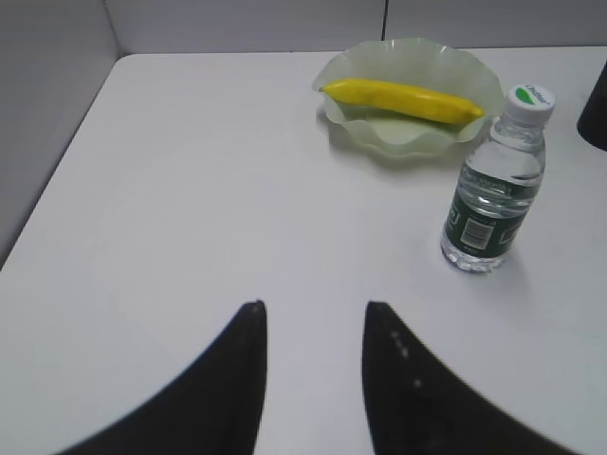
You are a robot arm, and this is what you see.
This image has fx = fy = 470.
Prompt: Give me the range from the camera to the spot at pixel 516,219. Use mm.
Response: 373 mm

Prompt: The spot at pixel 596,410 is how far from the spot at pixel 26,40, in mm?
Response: 618 mm

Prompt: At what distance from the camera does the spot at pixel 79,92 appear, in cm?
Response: 59.7 cm

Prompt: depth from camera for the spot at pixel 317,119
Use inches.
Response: 23.2 in

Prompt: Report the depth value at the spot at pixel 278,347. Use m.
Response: 0.381 m

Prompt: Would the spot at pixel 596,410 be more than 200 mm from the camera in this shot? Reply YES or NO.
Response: YES

